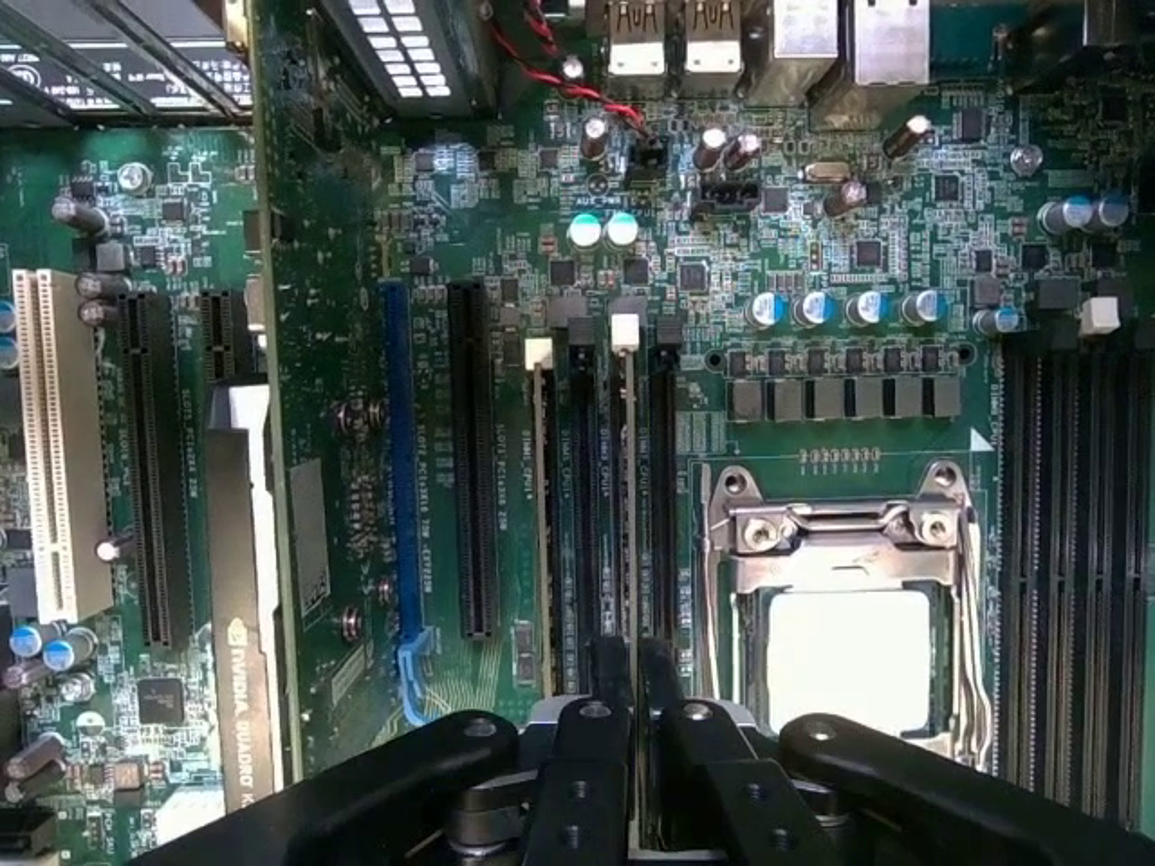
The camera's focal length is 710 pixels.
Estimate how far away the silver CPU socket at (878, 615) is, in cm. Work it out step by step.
Real size ~ 7.3 cm
Edge pixels: (705, 621), (979, 613)
Apparent size = sqrt((979 - 705)**2 + (621 - 613)**2) = 274 px
Depth = focal length * real size / apparent size = 710 * 7.3 / 274 = 18.9 cm
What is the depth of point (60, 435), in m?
0.17
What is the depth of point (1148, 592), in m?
0.19
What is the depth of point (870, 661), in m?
0.18
